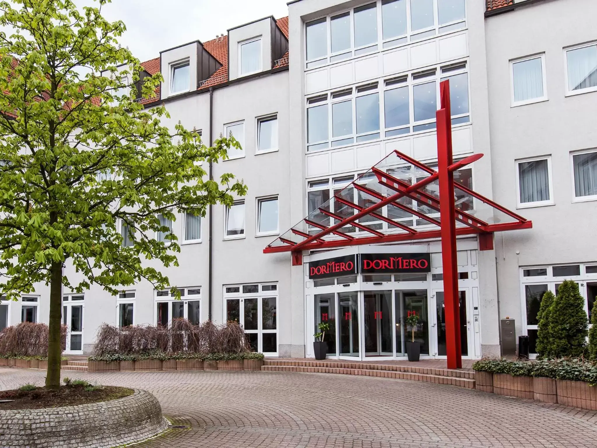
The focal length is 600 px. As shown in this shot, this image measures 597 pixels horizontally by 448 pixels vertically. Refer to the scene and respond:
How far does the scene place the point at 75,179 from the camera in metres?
8.67

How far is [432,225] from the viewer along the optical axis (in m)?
16.5

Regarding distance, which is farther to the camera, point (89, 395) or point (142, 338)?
point (142, 338)

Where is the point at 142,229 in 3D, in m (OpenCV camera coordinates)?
(-2.54, 0.08, 9.79)

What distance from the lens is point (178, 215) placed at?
70.1 feet

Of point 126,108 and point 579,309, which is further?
point 579,309

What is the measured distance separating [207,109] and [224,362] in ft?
31.3

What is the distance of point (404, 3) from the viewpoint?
58.2 ft

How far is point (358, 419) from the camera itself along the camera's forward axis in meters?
8.87

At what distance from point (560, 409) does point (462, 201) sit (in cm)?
643

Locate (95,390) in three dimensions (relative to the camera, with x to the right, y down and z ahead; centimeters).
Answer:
(-290, 238, 856)

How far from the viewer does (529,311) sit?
15.1 metres

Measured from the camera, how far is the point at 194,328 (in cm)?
1675

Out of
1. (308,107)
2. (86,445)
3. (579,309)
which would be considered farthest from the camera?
(308,107)

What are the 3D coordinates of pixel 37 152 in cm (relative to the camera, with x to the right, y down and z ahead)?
(-351, -96, 805)

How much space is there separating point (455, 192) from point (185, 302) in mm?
10390

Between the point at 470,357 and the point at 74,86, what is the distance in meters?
11.6

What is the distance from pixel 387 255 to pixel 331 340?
2.99 metres

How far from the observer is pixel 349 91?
1847 cm

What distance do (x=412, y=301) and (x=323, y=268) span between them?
272cm

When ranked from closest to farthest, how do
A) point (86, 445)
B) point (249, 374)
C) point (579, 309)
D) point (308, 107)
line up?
point (86, 445) < point (579, 309) < point (249, 374) < point (308, 107)

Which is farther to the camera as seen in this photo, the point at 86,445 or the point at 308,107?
the point at 308,107

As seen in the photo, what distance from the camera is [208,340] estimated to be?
1650 centimetres
